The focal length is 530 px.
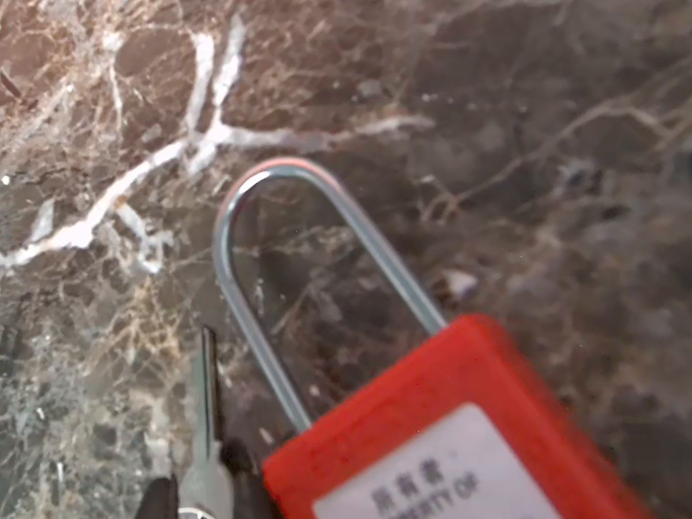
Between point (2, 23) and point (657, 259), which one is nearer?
point (657, 259)

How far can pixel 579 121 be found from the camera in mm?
91

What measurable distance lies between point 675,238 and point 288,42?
71 millimetres

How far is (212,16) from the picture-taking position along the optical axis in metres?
0.118

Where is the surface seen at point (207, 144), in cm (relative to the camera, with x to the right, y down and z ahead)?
(-3.1, -2.4, 11.5)

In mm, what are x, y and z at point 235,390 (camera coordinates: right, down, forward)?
(-23, 25, 109)

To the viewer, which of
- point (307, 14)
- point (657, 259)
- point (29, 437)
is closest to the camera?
point (657, 259)

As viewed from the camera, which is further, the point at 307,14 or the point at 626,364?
the point at 307,14

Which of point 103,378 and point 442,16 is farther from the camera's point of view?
point 103,378

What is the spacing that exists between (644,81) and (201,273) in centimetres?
8.2

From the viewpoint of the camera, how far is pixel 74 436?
0.124 meters

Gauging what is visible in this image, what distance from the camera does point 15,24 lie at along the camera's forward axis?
0.147m

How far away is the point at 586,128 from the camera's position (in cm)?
9.1

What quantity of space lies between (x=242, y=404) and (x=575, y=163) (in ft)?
0.230

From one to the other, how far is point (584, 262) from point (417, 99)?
35 mm

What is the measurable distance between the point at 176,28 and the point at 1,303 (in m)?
0.091

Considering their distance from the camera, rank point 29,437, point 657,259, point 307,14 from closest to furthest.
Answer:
point 657,259 < point 307,14 < point 29,437

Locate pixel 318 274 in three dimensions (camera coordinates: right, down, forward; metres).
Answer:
(-0.006, 0.003, 0.104)

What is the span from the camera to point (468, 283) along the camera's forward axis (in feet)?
0.312

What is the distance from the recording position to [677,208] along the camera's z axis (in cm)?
8.7

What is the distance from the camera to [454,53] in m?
0.098

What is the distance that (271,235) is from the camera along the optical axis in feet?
0.355

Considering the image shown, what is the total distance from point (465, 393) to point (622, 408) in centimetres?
2.5
